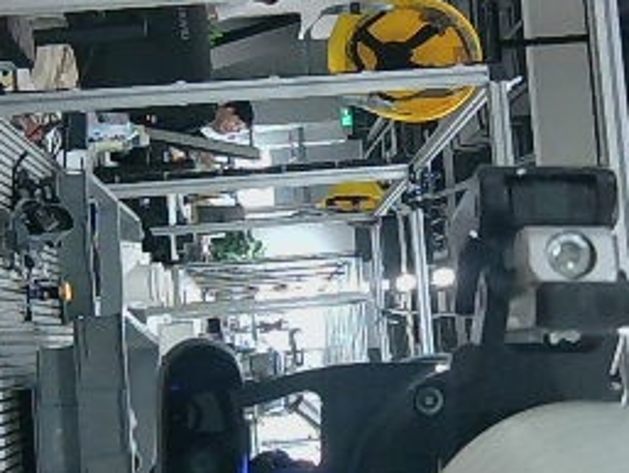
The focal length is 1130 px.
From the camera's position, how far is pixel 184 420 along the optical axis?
0.987ft

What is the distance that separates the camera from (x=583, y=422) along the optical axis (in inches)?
7.08

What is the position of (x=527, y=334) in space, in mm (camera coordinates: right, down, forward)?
(44, 20, 230)

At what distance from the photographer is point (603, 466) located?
0.153 meters

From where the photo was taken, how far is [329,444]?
0.305m

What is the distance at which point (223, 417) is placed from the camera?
0.988 feet

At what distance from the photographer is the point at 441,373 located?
0.285 metres

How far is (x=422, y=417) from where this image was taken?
11.03 inches

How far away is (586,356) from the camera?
234 mm

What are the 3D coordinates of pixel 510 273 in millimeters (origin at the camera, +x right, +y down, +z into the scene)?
(39, 7, 223)

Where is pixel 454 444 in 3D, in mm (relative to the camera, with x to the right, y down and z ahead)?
(32, 48, 260)

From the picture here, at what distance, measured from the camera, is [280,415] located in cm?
32.6
